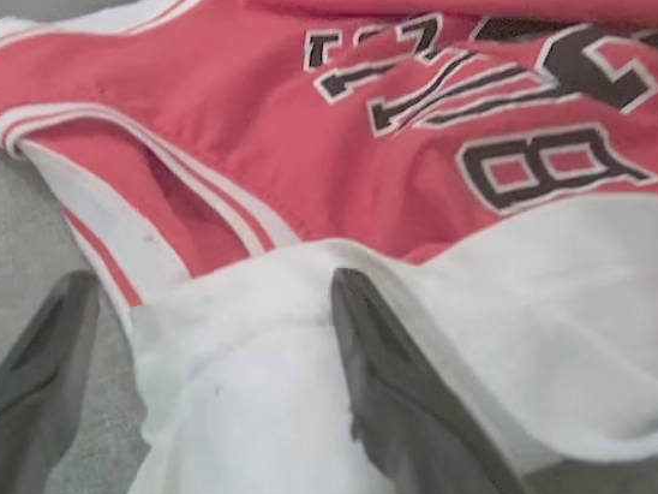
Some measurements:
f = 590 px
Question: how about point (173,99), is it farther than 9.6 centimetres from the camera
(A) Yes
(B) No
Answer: A

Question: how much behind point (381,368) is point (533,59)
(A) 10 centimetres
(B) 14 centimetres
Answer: B

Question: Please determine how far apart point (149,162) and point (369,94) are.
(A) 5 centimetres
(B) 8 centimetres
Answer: B

